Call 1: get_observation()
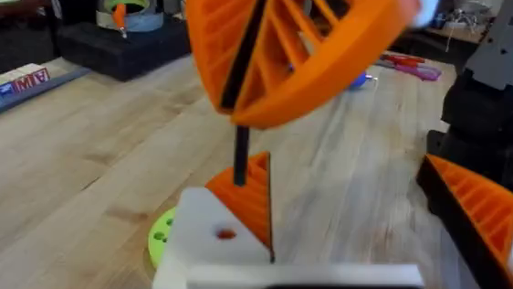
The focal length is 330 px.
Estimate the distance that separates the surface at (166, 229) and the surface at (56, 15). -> Approximately 266.2 centimeters.
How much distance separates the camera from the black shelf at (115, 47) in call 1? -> Approximately 58.3 centimeters.
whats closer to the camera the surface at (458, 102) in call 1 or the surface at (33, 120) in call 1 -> The surface at (458, 102) in call 1 is the nearer one.
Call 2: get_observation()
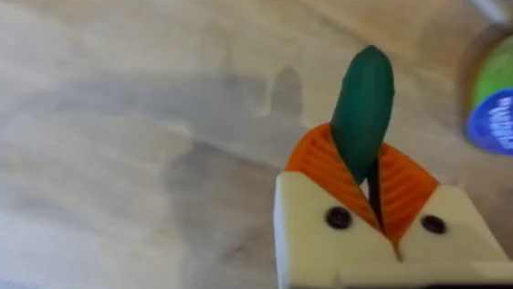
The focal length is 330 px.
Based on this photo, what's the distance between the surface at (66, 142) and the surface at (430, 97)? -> I'd say 34.9 centimeters.
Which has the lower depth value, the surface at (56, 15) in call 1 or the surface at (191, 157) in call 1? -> It looks like the surface at (191, 157) in call 1 is nearer.
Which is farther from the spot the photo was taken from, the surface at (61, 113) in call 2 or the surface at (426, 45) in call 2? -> Farther: the surface at (426, 45) in call 2
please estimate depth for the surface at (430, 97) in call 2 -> Somewhere near 34.8 centimeters.
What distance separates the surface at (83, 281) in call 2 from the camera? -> Roughly 26.8 centimeters.
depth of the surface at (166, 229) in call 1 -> Depth: 32.6 centimeters.
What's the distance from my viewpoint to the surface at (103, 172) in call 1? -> Approximately 41.3 centimeters.
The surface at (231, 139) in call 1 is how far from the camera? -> About 49.1 centimeters from the camera.
